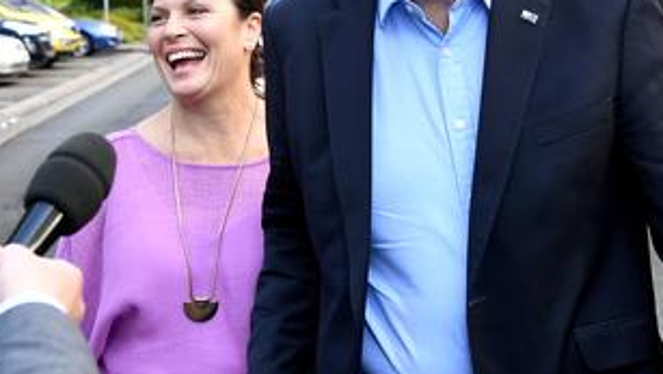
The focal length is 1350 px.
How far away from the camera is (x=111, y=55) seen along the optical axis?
115ft

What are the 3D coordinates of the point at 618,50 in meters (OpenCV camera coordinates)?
(0.51, -0.24, 2.39)

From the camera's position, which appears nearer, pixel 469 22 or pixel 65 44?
pixel 469 22

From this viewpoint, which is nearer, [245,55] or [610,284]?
[610,284]

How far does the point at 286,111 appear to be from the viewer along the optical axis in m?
2.64

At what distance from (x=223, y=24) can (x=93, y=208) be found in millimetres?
1187

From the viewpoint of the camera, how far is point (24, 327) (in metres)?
1.34

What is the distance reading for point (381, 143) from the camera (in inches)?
97.6

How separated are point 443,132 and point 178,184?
2.45ft

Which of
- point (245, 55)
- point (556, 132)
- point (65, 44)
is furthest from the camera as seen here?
point (65, 44)

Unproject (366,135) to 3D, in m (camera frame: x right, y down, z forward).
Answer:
(0.06, -0.09, 2.47)

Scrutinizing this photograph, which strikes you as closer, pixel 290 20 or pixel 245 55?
pixel 290 20

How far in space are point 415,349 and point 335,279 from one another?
0.19 metres

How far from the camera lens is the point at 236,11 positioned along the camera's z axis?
3.17 m

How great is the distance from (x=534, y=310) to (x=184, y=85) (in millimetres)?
1060

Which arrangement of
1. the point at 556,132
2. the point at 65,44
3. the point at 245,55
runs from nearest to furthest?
the point at 556,132, the point at 245,55, the point at 65,44

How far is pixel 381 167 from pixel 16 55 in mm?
23346

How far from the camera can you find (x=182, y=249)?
2.85 meters

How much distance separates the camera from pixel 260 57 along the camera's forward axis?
3488 mm

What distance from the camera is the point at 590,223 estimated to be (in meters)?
2.39

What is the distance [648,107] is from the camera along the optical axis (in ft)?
7.73

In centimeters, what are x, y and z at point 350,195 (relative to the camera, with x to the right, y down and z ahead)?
(4, 2, 245)

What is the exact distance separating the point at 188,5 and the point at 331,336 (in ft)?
3.20
